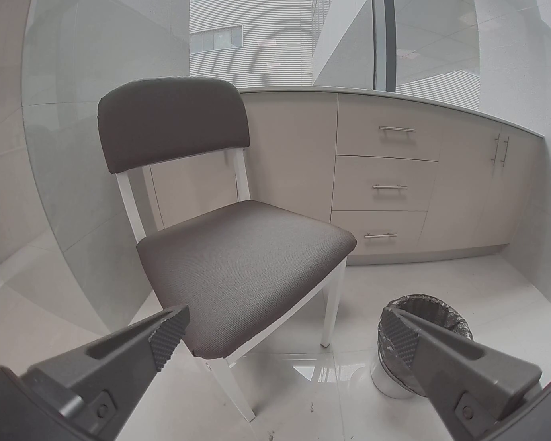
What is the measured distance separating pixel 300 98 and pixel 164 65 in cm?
75.6

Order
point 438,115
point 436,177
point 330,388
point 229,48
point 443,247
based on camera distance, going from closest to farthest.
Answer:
point 330,388
point 438,115
point 436,177
point 443,247
point 229,48

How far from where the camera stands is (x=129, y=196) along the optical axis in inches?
16.45

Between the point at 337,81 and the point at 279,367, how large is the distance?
1376 millimetres

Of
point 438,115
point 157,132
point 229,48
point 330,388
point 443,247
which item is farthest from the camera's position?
point 229,48

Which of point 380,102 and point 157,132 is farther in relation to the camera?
point 380,102

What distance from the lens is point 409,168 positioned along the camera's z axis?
0.706 m

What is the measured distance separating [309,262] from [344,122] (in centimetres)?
55.2

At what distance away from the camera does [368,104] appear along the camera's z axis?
617 millimetres

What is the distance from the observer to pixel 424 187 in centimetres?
73.6

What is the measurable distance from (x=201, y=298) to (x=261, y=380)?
45.7 centimetres

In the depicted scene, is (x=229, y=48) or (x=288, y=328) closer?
(x=288, y=328)

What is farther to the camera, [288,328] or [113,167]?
[288,328]

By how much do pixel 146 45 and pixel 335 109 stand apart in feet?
2.838

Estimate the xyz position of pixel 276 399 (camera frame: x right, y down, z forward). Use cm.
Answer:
(-0.1, 50.7, 47.7)

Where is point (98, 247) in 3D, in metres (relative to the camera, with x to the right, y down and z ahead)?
(-0.586, 0.097, 0.557)

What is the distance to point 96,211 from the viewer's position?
548 mm

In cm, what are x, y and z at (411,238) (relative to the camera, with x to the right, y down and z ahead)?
(63.6, 9.0, 85.3)

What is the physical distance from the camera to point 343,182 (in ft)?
2.485

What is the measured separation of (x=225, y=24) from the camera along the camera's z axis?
2.938ft

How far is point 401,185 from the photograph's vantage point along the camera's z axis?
2.438ft

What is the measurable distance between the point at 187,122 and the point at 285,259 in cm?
39.0

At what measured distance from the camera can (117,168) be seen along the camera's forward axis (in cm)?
36.6
